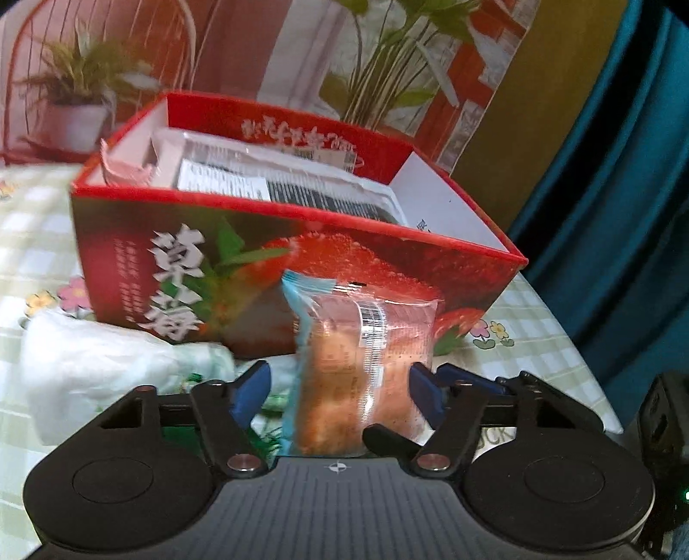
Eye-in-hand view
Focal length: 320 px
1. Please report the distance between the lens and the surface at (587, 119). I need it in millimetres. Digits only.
488
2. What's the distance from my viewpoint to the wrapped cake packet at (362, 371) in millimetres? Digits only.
173
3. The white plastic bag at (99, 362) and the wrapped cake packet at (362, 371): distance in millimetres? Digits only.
146
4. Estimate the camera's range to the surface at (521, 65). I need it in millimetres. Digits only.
428
